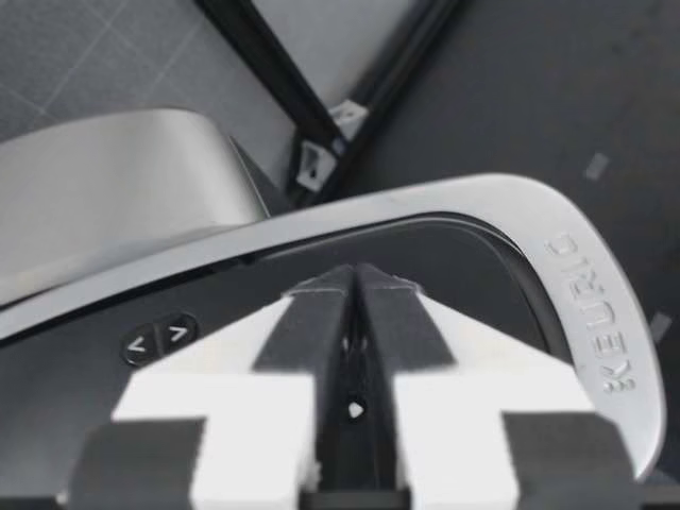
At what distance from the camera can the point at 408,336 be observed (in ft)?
0.267

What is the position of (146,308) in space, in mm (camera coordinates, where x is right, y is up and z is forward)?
(-59, -16, 185)

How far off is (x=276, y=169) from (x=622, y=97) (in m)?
0.245

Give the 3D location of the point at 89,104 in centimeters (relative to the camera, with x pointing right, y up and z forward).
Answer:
(-12.8, 6.9, 32.0)

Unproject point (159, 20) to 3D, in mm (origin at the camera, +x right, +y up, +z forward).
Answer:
(-97, 111, 325)

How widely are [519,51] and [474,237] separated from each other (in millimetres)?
362

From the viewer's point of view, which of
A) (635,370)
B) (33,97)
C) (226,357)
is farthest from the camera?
(33,97)

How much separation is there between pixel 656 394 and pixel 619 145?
332 mm

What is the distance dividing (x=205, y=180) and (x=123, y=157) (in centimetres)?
3.0

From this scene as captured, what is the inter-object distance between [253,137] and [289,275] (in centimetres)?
27.4

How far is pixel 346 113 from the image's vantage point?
1.636 ft

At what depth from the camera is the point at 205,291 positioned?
18.4 cm

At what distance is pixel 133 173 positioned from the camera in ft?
0.745

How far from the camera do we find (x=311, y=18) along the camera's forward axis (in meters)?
0.417

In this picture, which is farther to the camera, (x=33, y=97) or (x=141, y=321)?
(x=33, y=97)

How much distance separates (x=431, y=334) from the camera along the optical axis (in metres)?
0.083

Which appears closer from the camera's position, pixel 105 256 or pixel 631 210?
pixel 105 256

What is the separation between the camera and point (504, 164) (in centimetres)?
48.7

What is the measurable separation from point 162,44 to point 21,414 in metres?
0.211

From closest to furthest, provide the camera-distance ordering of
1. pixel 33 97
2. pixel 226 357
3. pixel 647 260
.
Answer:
pixel 226 357, pixel 33 97, pixel 647 260

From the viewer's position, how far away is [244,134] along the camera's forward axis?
429 millimetres

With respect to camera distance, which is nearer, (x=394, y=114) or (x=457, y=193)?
(x=457, y=193)

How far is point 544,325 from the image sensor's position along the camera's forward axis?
0.175 metres
